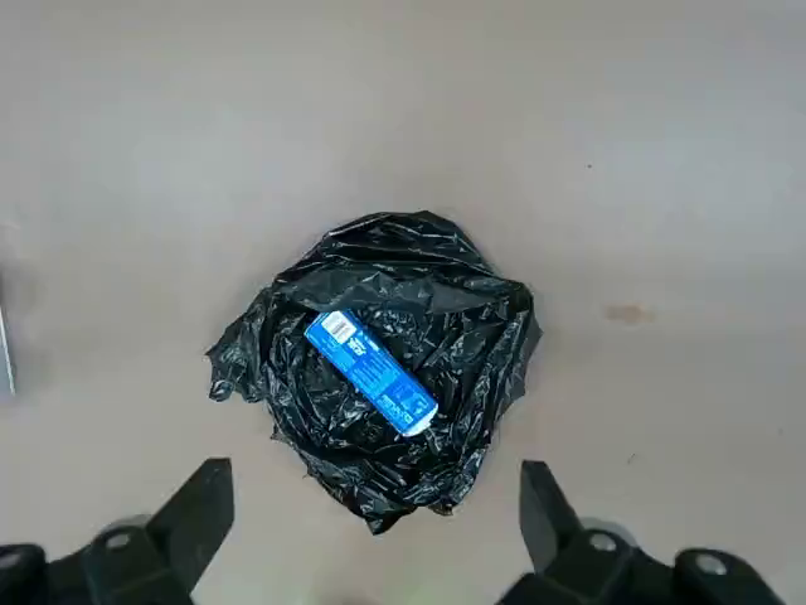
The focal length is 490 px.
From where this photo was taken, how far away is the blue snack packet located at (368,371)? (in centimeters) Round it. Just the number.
58
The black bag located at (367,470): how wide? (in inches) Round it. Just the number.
13
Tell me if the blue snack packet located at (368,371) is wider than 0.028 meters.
Yes.
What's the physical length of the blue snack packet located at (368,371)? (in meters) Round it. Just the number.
0.19
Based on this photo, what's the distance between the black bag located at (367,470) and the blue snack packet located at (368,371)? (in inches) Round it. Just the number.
5
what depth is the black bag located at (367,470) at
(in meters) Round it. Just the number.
0.62
